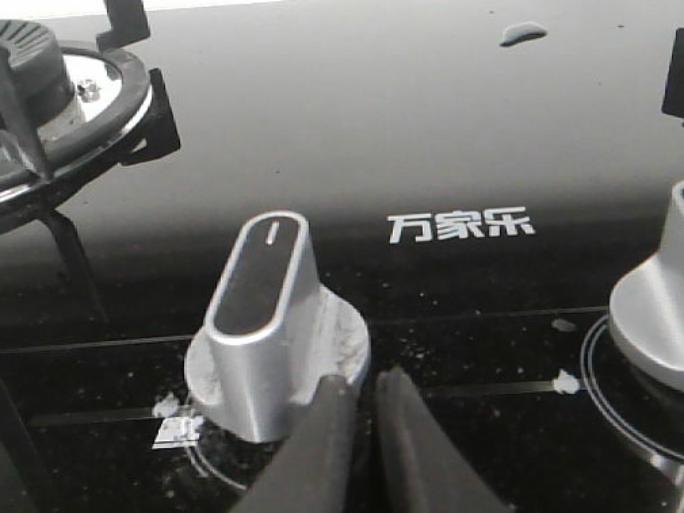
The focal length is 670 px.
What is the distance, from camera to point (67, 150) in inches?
10.71

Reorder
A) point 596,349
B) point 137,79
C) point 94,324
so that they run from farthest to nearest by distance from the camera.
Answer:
point 137,79 → point 94,324 → point 596,349

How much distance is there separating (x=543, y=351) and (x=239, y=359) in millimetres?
82

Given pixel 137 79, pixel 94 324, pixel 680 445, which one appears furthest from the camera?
pixel 137 79

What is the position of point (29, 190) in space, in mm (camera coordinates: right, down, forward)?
(-119, -25, 260)

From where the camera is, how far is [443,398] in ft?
0.534

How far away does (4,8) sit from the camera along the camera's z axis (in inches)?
20.36

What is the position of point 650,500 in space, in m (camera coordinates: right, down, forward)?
(0.063, 0.049, 0.136)

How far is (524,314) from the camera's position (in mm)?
183

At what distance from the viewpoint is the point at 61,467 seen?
161 mm

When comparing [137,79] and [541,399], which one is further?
[137,79]

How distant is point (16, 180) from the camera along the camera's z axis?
0.258 metres

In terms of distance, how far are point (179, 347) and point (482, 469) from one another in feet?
0.291

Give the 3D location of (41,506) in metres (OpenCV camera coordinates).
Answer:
(-0.066, 0.055, 0.153)

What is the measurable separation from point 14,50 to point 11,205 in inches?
3.27

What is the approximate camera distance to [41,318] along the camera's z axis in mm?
206

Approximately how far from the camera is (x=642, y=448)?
146 millimetres

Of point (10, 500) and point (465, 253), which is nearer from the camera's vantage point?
point (10, 500)

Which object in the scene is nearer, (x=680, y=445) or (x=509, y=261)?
(x=680, y=445)

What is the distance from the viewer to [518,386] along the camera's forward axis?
0.537 feet

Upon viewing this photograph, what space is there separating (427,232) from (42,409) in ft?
0.401

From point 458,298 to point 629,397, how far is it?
53 millimetres

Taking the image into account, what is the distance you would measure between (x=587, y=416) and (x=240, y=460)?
0.080m
